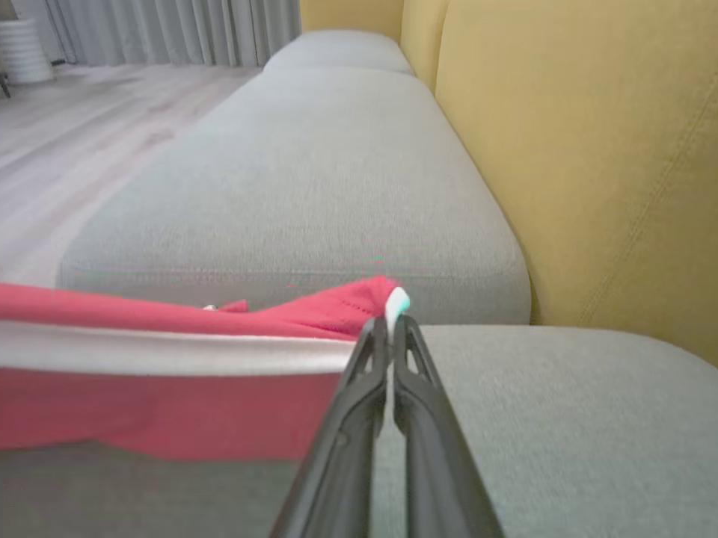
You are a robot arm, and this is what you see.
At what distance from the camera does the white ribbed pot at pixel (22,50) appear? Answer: 237.8 cm.
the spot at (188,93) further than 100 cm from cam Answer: Yes.
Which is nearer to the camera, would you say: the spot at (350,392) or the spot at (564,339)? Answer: The spot at (350,392).
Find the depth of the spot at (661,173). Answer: 29.5 cm.
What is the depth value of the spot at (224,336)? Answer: 14.7 cm.
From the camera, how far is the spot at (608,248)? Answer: 34.9 cm.
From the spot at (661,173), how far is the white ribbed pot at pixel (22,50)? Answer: 334.7 cm.
